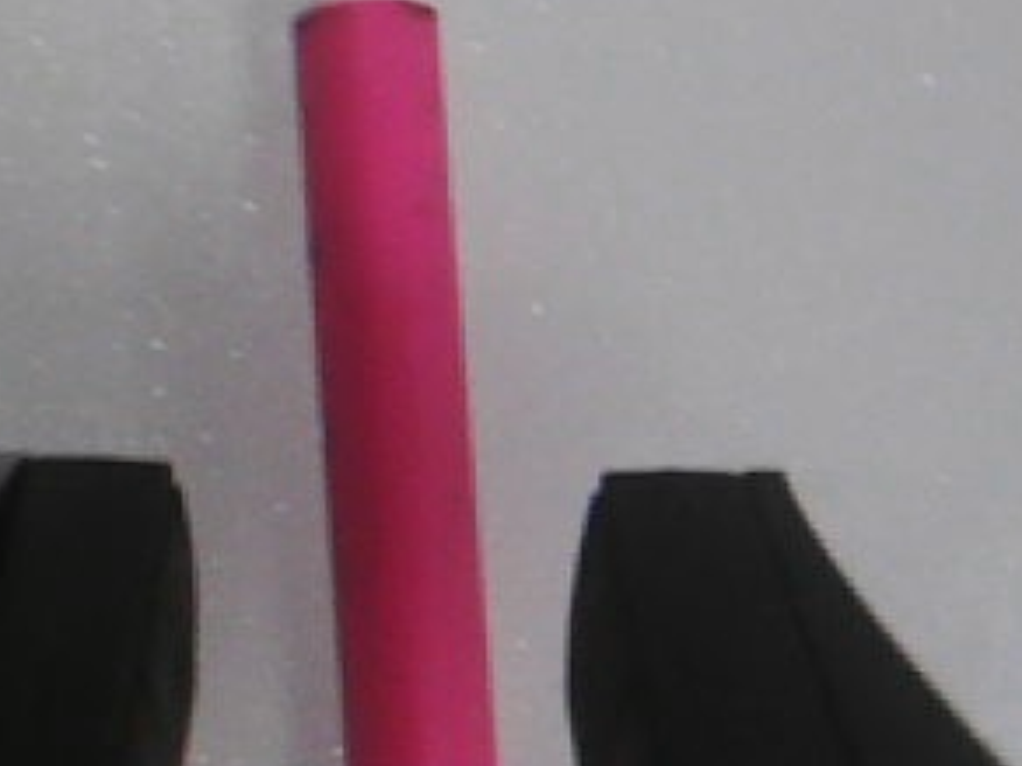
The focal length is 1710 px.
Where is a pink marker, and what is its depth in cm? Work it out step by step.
Location: (372, 103)
Opposite edges: (330, 487), (473, 476)
Span in pixels = √((473 − 330)² + (487 − 476)²) = 143 px
Real span ≈ 1.4 cm
Depth = focal length × real span / span in pixels = 1710 × 1.4 / 143 = 16.7 cm
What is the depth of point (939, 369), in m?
0.186
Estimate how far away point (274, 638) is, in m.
0.181
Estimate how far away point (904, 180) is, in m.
0.188
